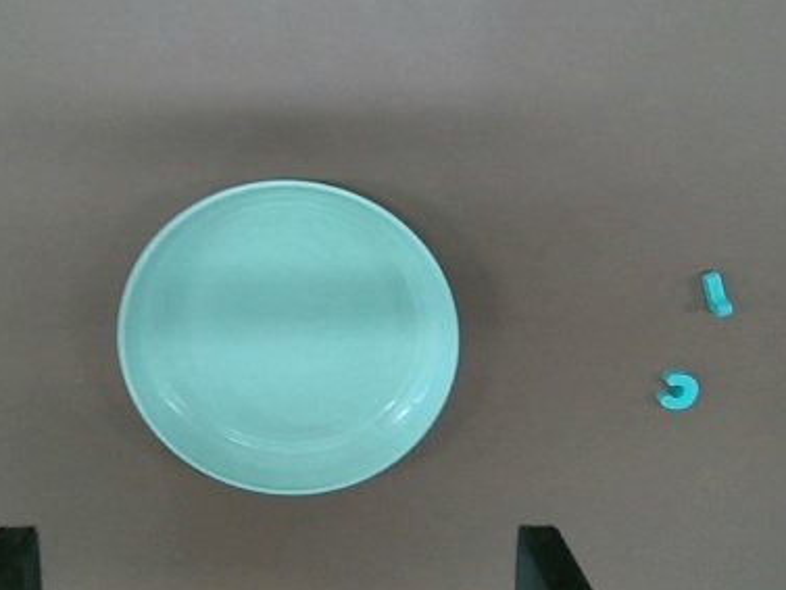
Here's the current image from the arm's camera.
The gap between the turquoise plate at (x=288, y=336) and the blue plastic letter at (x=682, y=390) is 13.5 cm.
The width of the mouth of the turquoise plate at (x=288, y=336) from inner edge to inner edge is 18.6 cm.
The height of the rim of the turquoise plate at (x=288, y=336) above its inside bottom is 1.9 cm.
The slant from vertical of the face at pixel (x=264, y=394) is 89 deg.
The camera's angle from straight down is 20 deg.
